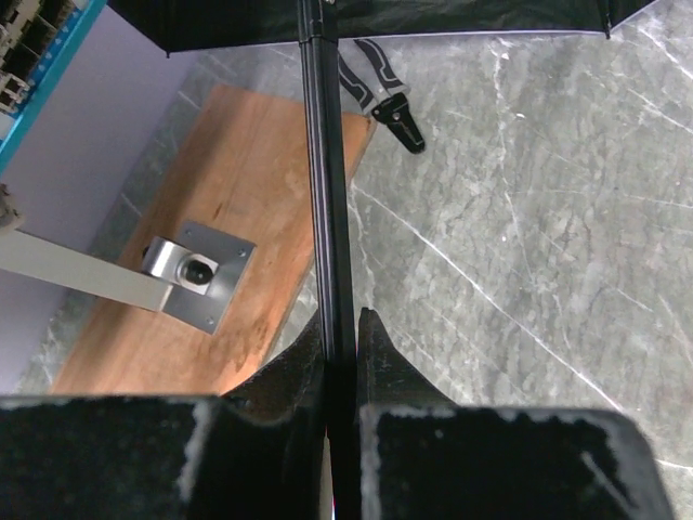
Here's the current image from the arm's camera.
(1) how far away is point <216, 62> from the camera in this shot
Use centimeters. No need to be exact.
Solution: 61
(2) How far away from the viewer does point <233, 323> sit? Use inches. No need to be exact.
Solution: 18
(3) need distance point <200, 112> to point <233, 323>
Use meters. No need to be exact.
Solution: 0.27
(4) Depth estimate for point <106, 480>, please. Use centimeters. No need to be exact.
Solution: 3
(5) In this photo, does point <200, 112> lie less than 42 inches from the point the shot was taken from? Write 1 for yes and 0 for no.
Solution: 1
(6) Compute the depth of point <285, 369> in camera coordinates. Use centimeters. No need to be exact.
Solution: 9
